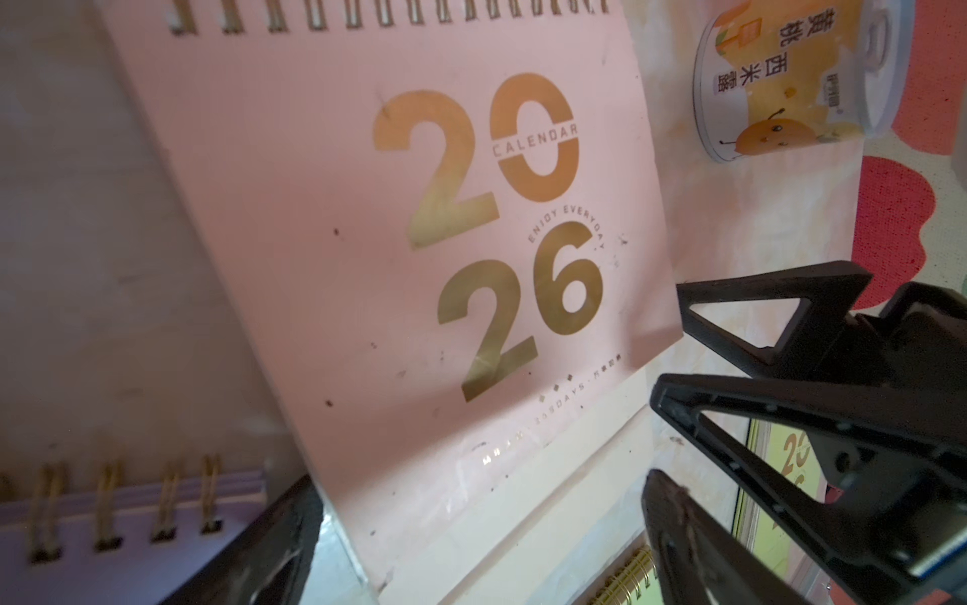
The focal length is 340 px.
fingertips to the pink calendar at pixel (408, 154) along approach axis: 2.6 centimetres
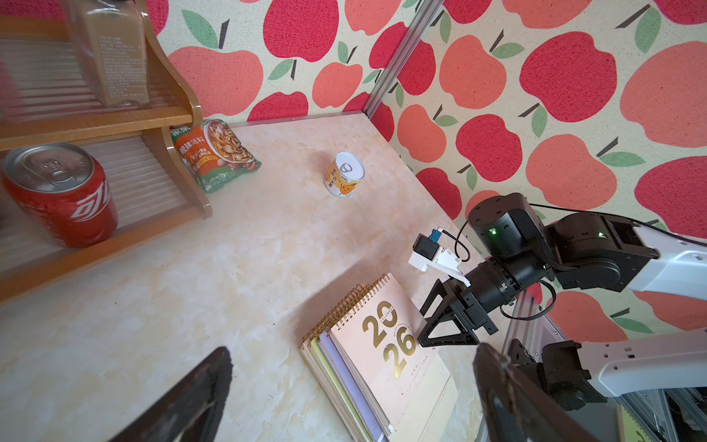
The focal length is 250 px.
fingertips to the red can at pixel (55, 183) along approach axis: 14.6 centimetres
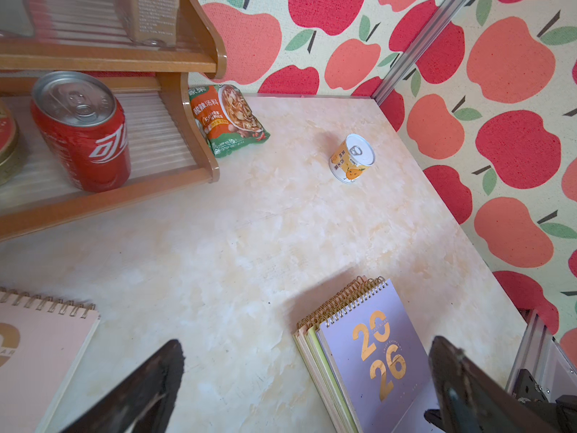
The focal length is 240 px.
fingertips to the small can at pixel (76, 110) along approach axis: 15.6 centimetres
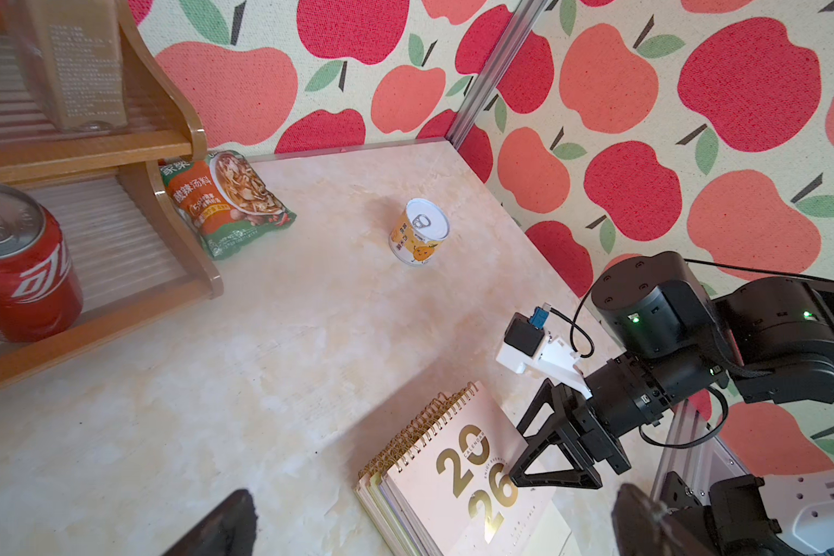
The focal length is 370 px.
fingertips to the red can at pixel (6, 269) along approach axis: 14.4 centimetres
